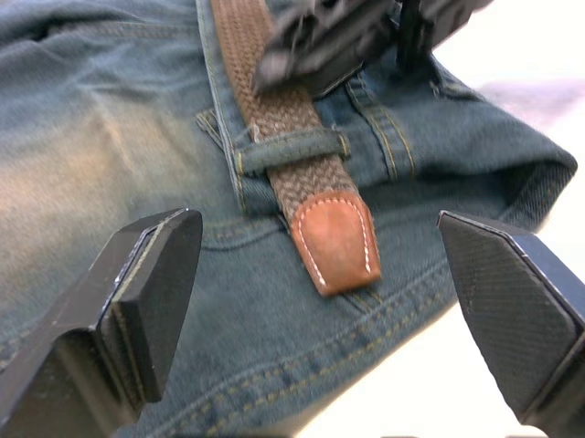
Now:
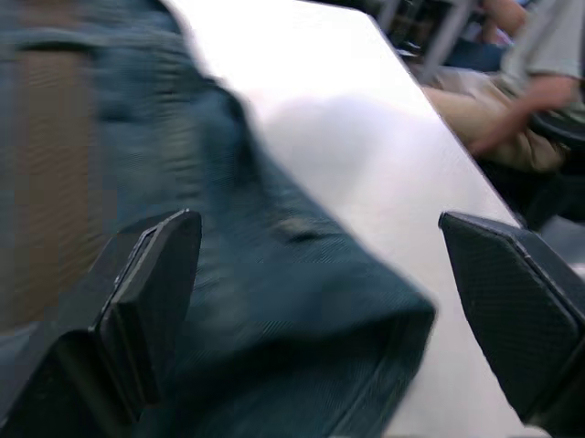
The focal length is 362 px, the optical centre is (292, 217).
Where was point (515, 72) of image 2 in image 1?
out of view
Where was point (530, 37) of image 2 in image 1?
out of view
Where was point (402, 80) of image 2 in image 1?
out of view
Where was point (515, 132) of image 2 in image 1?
out of view
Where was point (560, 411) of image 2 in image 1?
on the gripper
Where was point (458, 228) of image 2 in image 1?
on the gripper
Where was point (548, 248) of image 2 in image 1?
on the gripper
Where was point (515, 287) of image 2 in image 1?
on the gripper
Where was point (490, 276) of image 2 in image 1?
on the gripper
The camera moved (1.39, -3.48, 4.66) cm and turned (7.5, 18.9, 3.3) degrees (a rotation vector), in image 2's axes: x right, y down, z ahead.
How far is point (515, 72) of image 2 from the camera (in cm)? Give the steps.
In image 1: out of view, so can't triangulate
Depth ≈ 95.3 cm
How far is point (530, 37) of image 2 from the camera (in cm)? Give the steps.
In image 1: out of view, so can't triangulate
Depth ≈ 92.7 cm
